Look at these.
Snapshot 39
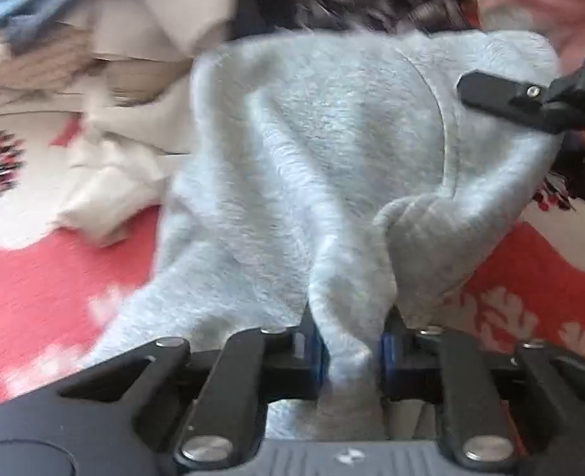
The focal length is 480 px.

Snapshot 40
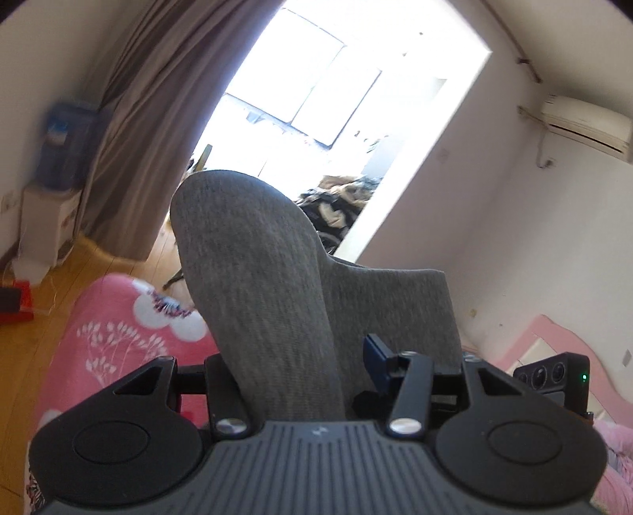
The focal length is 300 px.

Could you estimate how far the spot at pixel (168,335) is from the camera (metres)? 0.588 m
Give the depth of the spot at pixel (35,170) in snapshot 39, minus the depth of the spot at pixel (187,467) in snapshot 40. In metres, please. 0.291 m
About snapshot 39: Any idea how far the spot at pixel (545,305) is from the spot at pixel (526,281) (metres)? 0.021 m
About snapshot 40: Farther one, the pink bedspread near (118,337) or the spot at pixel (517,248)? The spot at pixel (517,248)
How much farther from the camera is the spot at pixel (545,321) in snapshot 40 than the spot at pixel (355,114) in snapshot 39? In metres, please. 1.122 m
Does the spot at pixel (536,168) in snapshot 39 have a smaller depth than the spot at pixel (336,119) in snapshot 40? Yes
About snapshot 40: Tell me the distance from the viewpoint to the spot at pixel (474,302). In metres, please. 1.835 m
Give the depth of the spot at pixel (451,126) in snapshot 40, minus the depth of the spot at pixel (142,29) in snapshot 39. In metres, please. 1.298 m
